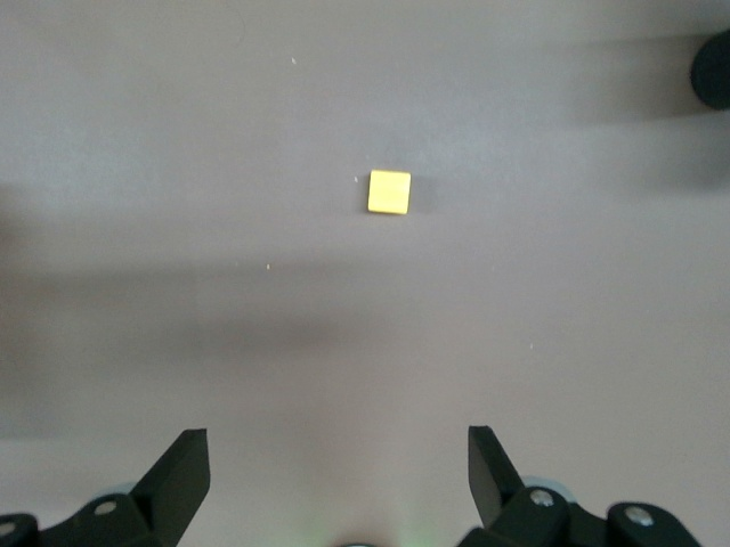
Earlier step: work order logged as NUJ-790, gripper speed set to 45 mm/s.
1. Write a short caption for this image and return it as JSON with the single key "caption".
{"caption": "A yellow block on a grey surface in front of an open black gripper"}
2. need distance the block seen at <389, 190> to pixel <267, 378>
Reply in plain English.
It's about 332 millimetres.
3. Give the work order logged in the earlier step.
The work order logged was NUJ-790.
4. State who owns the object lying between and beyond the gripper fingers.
Can't tell from the photo.
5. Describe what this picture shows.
A small yellow block sits on a plain grey surface, with two black gripper fingers at the bottom and part of a rounded black object at the upper right edge.
